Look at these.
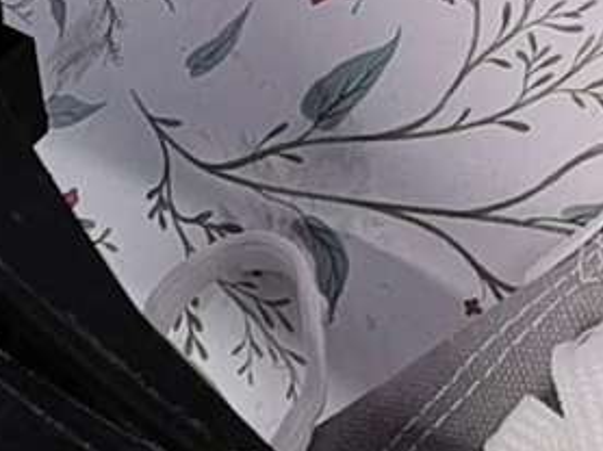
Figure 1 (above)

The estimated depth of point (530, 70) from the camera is 6 in.
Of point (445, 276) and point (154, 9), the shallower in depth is point (445, 276).
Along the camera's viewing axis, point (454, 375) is 4 in out.
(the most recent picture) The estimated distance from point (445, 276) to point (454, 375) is 2 in.
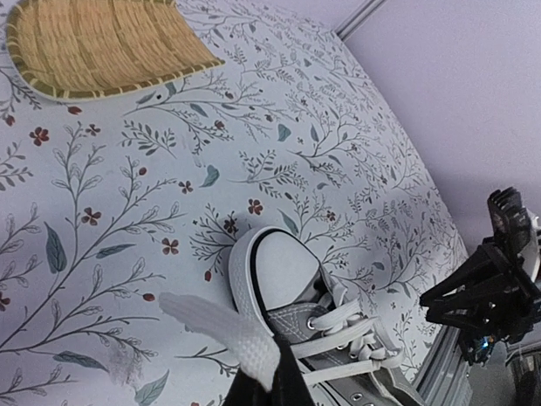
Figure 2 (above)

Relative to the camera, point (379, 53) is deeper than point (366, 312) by 15 in.
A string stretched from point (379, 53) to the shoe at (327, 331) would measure 29 in.
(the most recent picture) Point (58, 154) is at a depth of 7 in.
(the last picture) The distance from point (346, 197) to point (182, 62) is 10 in.
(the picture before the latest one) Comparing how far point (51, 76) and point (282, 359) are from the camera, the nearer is point (282, 359).
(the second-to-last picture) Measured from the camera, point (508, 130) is 6 in away.
